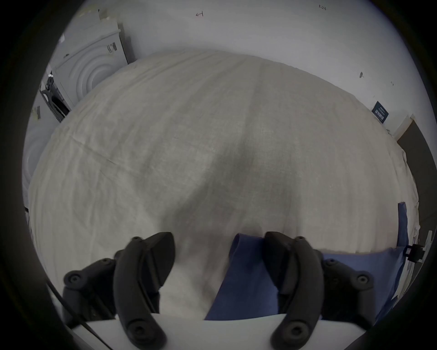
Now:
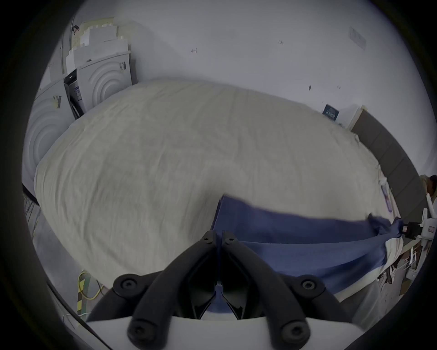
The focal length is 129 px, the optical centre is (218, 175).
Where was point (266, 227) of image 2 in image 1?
out of view
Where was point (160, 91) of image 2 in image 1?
[142, 71]
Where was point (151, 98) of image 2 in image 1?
[122, 87]
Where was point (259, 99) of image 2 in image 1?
[299, 80]
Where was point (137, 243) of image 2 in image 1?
out of view
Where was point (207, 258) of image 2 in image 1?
on the gripper
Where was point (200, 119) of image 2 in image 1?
[165, 144]
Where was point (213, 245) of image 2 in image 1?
on the gripper
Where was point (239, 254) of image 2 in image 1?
on the gripper
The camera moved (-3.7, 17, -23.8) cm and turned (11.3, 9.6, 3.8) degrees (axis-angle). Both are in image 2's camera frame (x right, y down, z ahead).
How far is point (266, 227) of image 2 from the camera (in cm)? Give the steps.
Same point in image 1: out of view, so can't triangulate
Depth ≈ 19.7 cm
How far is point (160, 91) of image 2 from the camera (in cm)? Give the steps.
Same point in image 1: (142, 71)
Lens distortion: too large to triangulate
Depth ≈ 57.4 cm
